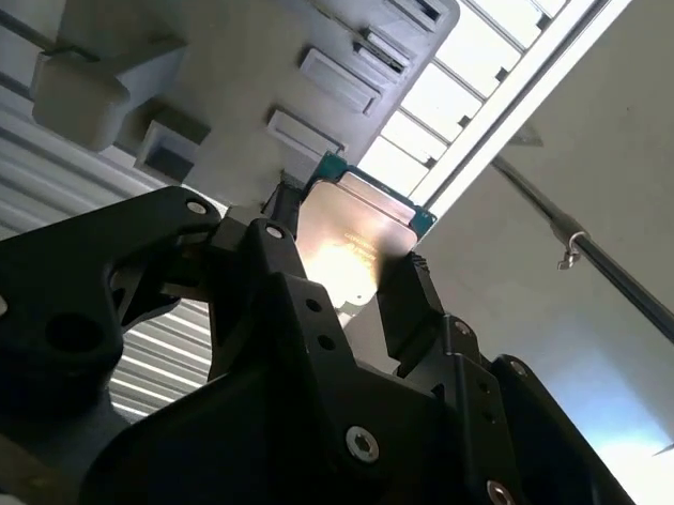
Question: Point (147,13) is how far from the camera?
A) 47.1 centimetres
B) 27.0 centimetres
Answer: B

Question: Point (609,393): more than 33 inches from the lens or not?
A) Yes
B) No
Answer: A

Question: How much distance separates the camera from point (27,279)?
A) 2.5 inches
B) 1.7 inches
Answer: A

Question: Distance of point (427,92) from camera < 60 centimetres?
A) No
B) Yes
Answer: B

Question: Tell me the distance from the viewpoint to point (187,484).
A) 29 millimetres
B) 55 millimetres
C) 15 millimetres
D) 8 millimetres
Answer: B

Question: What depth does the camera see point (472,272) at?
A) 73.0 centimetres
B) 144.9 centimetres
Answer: B

